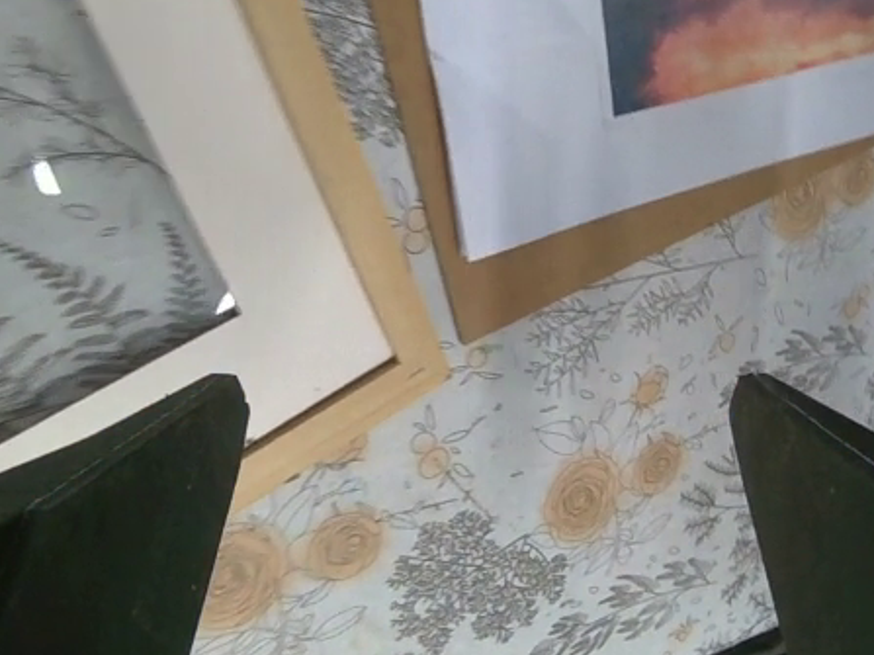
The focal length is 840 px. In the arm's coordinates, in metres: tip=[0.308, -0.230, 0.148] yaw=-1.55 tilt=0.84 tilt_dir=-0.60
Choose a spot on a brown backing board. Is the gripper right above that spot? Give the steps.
Brown backing board: at (503, 286)
Going straight down, the gripper lands at: (264, 260)
Offset right in the image: about 0.089 m
Offset up in the image: about -0.020 m
Image right, in the arm's axes = (cos(yaw), sin(yaw)) = (cos(-1.55), sin(-1.55)) = (0.021, -1.000)
Image up, in the arm's axes = (-sin(yaw), cos(yaw)) = (1.000, 0.021)
Move = offset right * image right + offset up * image up = 0.089 * (0.021, -1.000) + (-0.020) * (1.000, 0.021) = (-0.018, -0.089) m
Target = tip + move = (0.308, -0.230) + (-0.018, -0.089) = (0.290, -0.319) m
Length of the move = sqrt((-0.018)^2 + (-0.089)^2) = 0.091 m
Lined up (within 0.02 m)? 0.091 >= 0.02, so no
